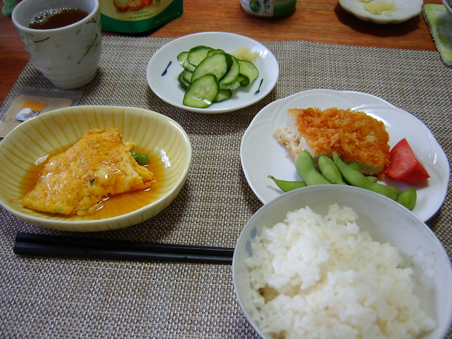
In this picture, how far from the camera is the black chopstick at (117, 248)? Answer in m.
Answer: Approx. 0.360 metres.
Which is nearest the camera out of pixel (353, 265) and the edamame pod at (362, 179)?
Answer: Pixel (353, 265).
how far apart the edamame pod at (362, 179) and the black chopstick at (117, 248)
Answer in m.
Answer: Approx. 0.208 metres.
